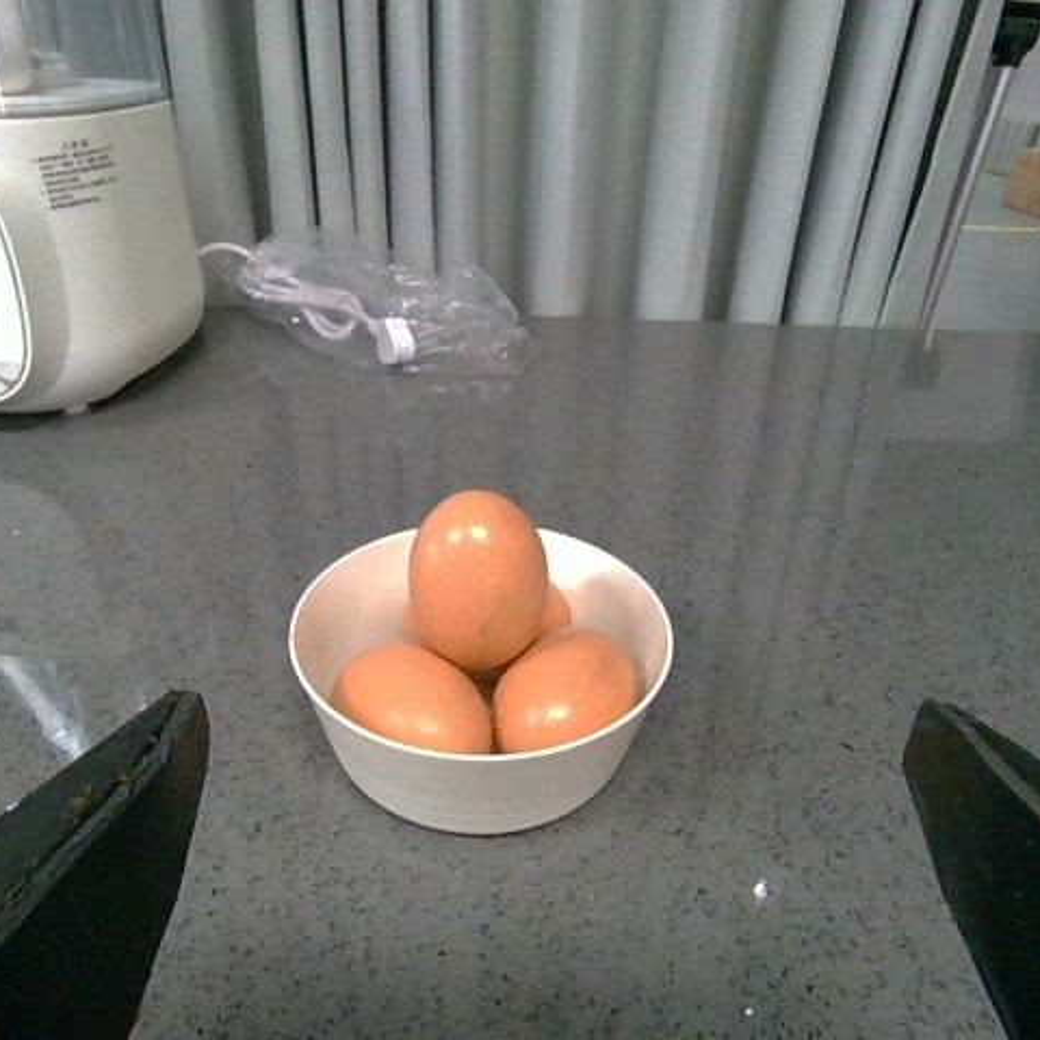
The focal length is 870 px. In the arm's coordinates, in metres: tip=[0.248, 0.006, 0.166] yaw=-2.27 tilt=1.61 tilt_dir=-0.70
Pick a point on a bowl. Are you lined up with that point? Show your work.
Bowl: at (427, 800)
Where the gripper would land if it went straight down: below the picture
Error right in the picture: about -0.024 m
Error up in the picture: about 0.103 m
Picture right, in the arm's axes = (cos(yaw), sin(yaw)) = (cos(-2.27), sin(-2.27)) = (-0.644, -0.765)
Picture up, in the arm's axes = (-sin(yaw), cos(yaw)) = (0.765, -0.644)
Move = error right * picture right + error up * picture up = -0.024 * (-0.644, -0.765) + 0.103 * (0.765, -0.644) = (0.094, -0.048) m
New position = tip + move = (0.248, 0.006) + (0.094, -0.048) = (0.342, -0.042) m
Distance to move = sqrt(0.094^2 + (-0.048)^2) = 0.106 m
Lined up (within 0.02 m)? 0.106 >= 0.02, so no
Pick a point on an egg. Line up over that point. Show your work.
Egg: at (477, 577)
Where the gripper would land if it went straight down: below the picture
Error right in the picture: about -0.008 m
Error up in the picture: about 0.137 m
Picture right, in the arm's axes = (cos(yaw), sin(yaw)) = (cos(-2.27), sin(-2.27)) = (-0.644, -0.765)
Picture up, in the arm's axes = (-sin(yaw), cos(yaw)) = (0.765, -0.644)
Move = error right * picture right + error up * picture up = -0.008 * (-0.644, -0.765) + 0.137 * (0.765, -0.644) = (0.110, -0.082) m
New position = tip + move = (0.248, 0.006) + (0.110, -0.082) = (0.358, -0.076) m
Distance to move = sqrt(0.110^2 + (-0.082)^2) = 0.137 m
Lined up before the move (within 0.02 m)? 0.137 >= 0.02, so no
